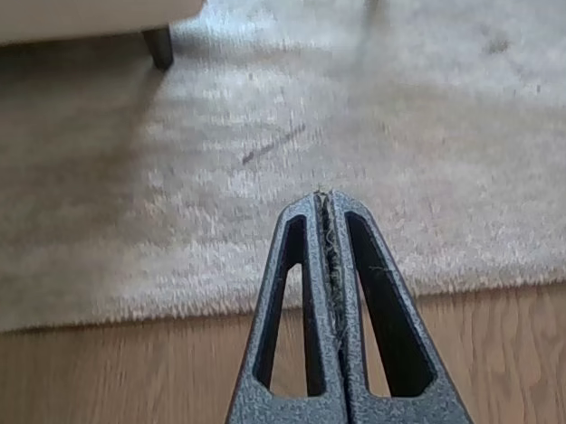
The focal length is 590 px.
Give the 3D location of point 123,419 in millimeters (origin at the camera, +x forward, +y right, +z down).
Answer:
(702, -198, 256)

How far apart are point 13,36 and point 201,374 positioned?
1.773 feet

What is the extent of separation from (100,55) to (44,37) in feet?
0.599

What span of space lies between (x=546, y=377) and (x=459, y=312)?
0.410 feet

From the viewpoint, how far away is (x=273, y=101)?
3.061ft

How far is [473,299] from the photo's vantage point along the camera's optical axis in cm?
74.8

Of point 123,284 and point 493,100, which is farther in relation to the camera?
point 493,100

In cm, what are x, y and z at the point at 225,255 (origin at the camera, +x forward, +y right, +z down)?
(79.7, -8.1, 6.1)

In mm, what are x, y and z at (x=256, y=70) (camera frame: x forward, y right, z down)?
(970, -45, -233)

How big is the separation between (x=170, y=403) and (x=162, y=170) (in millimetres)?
347

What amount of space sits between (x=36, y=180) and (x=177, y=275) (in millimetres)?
284

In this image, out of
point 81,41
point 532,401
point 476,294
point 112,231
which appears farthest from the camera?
point 81,41

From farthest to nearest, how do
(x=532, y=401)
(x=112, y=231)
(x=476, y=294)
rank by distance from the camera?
(x=112, y=231), (x=476, y=294), (x=532, y=401)

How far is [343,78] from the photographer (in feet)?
3.113

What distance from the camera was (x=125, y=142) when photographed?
2.978 feet

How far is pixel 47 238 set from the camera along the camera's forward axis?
82.9cm

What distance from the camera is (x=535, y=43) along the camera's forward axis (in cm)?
96.2

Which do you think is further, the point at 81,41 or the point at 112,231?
the point at 81,41

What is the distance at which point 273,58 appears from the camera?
3.220 ft

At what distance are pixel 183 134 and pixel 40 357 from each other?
386 millimetres

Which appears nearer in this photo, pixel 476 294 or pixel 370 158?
pixel 476 294

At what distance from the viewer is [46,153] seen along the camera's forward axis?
906 mm

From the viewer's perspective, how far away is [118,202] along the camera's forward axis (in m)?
0.853
